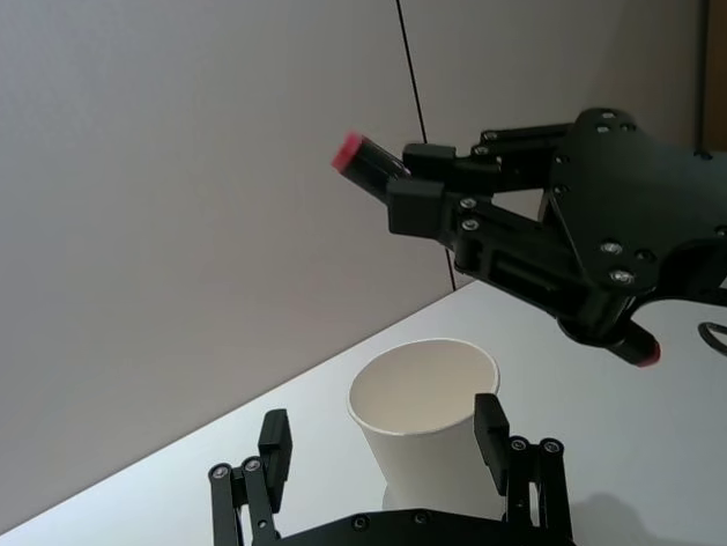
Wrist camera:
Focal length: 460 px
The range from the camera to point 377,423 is 11 inches.
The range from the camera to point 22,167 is 14 inches.
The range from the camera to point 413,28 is 19 inches.
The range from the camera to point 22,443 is 15 inches.
